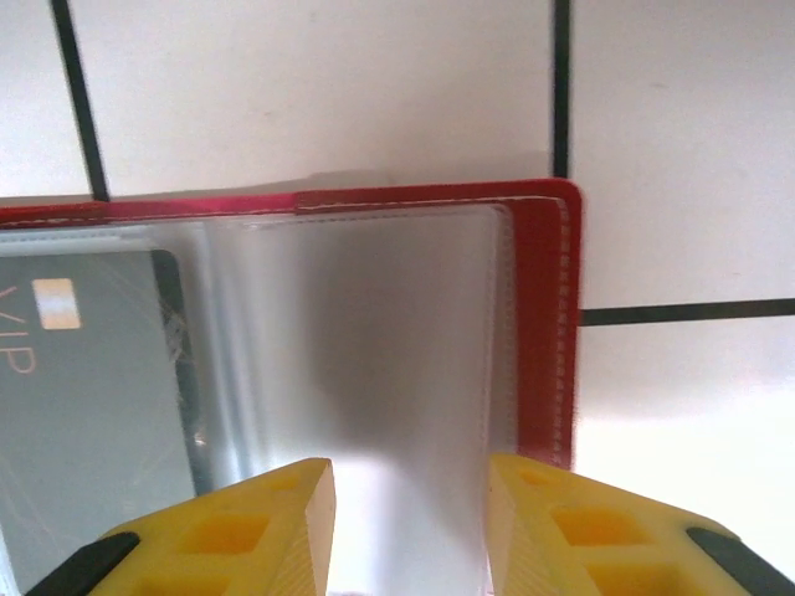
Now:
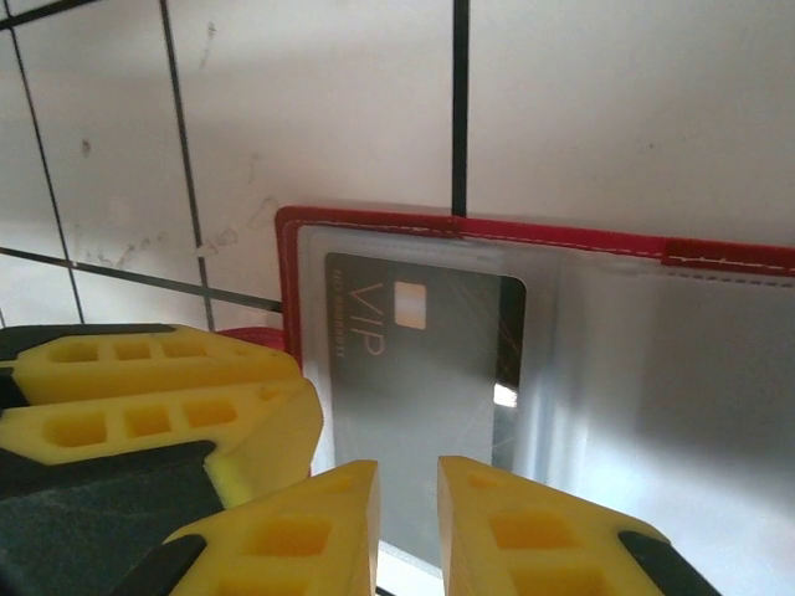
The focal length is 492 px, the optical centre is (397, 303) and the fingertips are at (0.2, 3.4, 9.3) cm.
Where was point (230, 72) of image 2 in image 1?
out of view
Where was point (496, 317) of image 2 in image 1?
[154, 295]
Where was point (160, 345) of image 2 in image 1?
out of view
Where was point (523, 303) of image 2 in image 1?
[177, 273]
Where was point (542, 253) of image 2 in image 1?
[186, 222]
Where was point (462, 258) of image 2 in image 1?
[105, 240]
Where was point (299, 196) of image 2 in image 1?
out of view
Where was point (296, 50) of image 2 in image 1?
out of view
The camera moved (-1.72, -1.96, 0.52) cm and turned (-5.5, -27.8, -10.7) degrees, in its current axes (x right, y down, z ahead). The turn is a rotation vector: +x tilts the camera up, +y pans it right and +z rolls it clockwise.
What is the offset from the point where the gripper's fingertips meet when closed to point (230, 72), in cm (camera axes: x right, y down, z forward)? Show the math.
Same point in image 1: out of view, so can't triangulate
Depth ≈ 14.2 cm
Right of the camera = (x − centre x) × depth ÷ focal length = (230 − 397) × 14.2 ÷ 492 = -4.8 cm
Down from the camera = (y − centre y) × depth ÷ focal length = (72 − 303) × 14.2 ÷ 492 = -6.7 cm
Offset = (right, down, depth) − fingertips = (-4.8, -6.7, 14.2) − (0.2, 3.4, 9.3) = (-5.0, -10.1, 4.9) cm
Between the fingers? no
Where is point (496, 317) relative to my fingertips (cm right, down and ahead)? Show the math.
Same point in image 1: (154, 295)
Lens distortion: small
Corrected for the turn = (154, 295) rotated by (5.5, 27.8, 10.7) degrees = (417, 231)
Parallax in y = 231 − 317 = -86 px
Pixels from centre = 231 − 303 = -72 px
Depth = (focal length × move down − pixels from centre × move ahead) ÷ parallax = (492 × (-1.96) − (-72) × 0.52) ÷ (-86) = (-964.32 − (-37.44)) ÷ (-86) = -926.88 ÷ (-86) = 10.8 cm
Right of the camera = (x − centre x) × depth ÷ focal length = (496 − 397) × 10.8 ÷ 492 = 2.2 cm
Down from the camera = (y − centre y) × depth ÷ focal length = (317 − 303) × 10.8 ÷ 492 = 0.3 cm
Offset = (right, down, depth) − fingertips = (2.2, 0.3, 10.8) − (0.2, 3.4, 9.3) = (2.0, -3.1, 1.5) cm
Between the fingers? no
